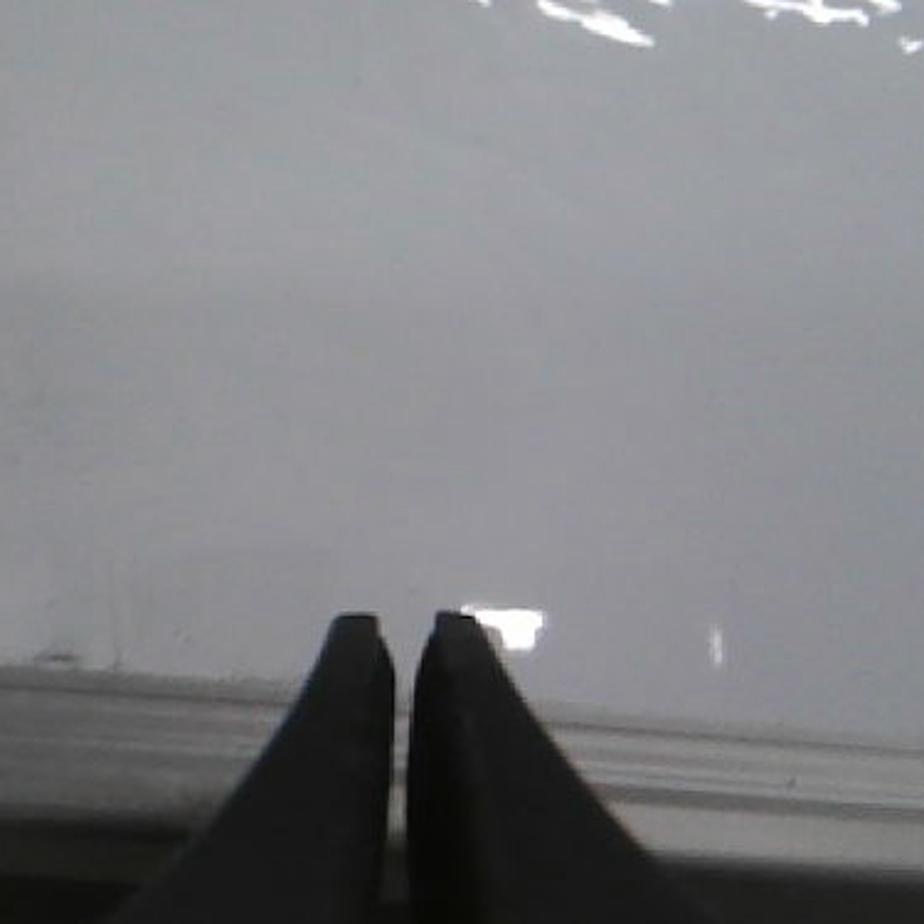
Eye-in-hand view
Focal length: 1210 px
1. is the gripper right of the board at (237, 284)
Yep.
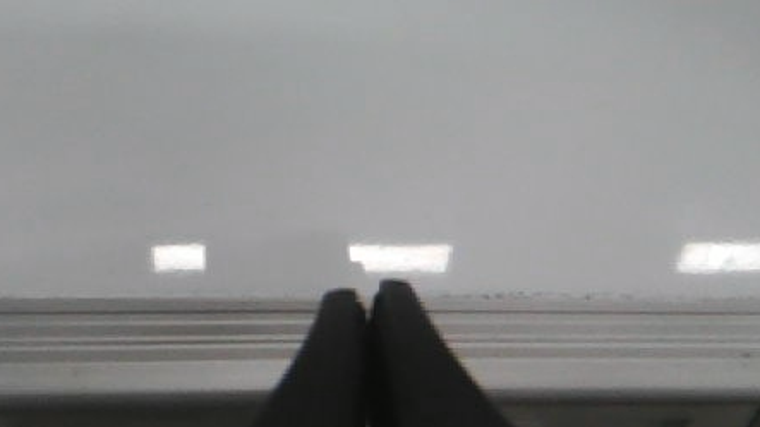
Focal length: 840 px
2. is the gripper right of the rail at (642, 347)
Nope.
